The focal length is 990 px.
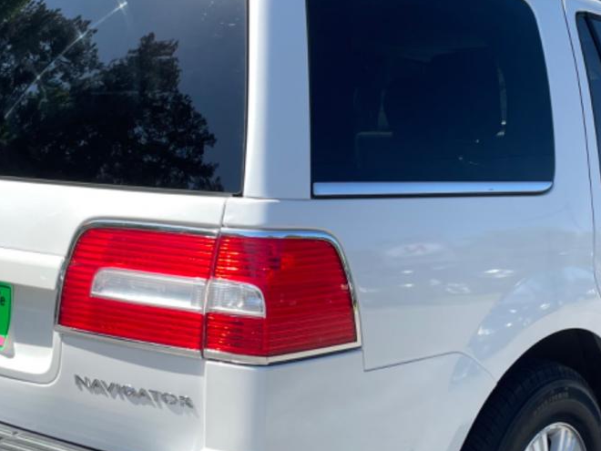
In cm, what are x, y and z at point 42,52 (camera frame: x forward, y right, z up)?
(268, -66, 45)

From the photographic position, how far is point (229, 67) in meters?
2.29

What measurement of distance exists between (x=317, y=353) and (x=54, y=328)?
0.67m

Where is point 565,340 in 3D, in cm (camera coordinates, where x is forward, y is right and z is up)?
(309, 84, -36)

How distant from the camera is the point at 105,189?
2377 mm

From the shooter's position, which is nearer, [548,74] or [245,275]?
[245,275]

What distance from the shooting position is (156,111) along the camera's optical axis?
2.38m

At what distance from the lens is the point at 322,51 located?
236cm

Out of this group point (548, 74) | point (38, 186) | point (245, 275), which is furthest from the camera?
point (548, 74)

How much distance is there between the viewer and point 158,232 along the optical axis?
7.36ft

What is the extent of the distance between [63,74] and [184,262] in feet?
2.30

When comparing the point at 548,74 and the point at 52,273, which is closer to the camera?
the point at 52,273

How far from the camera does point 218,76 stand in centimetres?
230

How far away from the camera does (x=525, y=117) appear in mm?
2964

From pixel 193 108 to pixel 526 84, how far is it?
46.3 inches

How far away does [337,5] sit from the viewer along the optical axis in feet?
8.03

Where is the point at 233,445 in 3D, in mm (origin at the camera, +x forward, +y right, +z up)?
(2115, -142, -470)

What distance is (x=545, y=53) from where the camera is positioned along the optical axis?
312cm

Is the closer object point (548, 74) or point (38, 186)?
point (38, 186)

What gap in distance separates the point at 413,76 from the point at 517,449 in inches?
41.4

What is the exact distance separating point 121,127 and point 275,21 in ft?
1.50

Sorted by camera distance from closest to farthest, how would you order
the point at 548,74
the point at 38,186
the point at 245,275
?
the point at 245,275
the point at 38,186
the point at 548,74

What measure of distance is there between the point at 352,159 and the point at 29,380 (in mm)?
967
